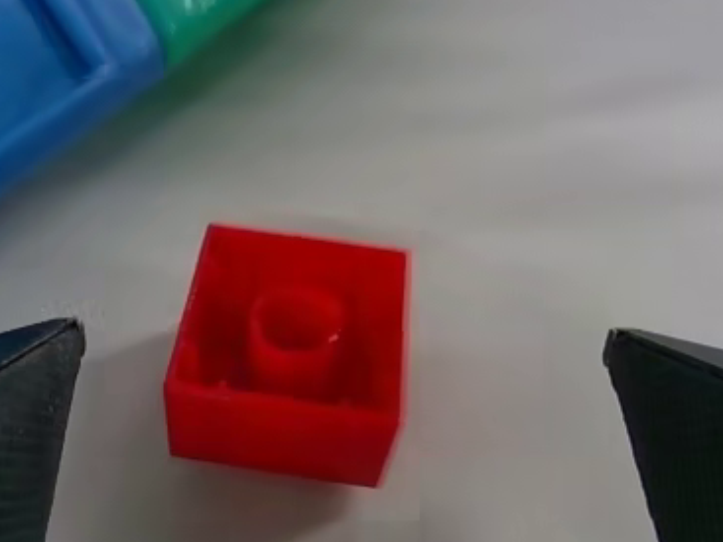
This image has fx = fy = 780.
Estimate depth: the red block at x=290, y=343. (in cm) 10.9 cm from the camera.
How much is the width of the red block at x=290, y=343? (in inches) Around 1.2 in, I'd say.
